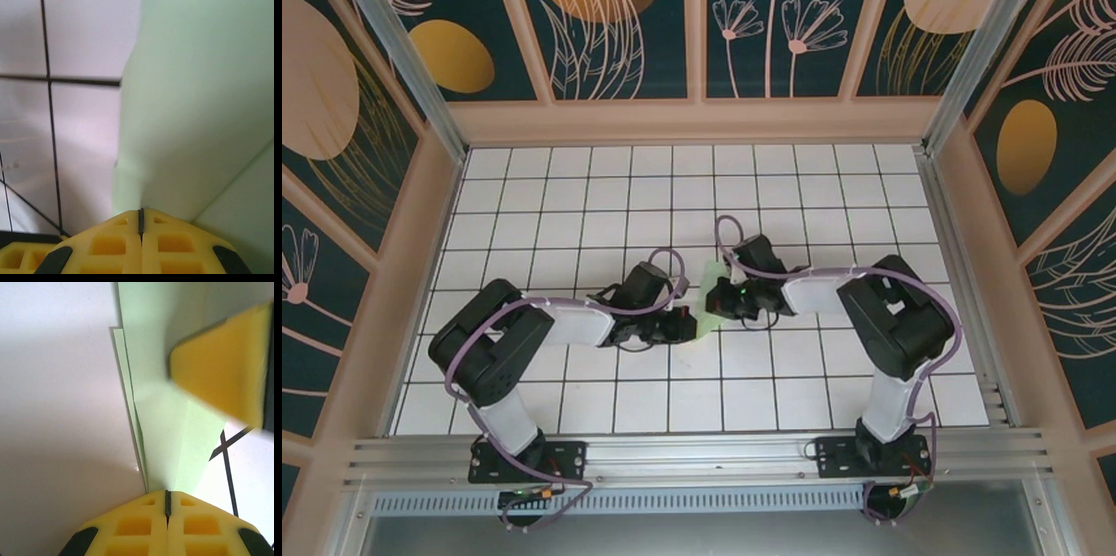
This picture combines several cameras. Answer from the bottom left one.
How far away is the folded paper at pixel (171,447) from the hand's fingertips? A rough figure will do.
1 inch.
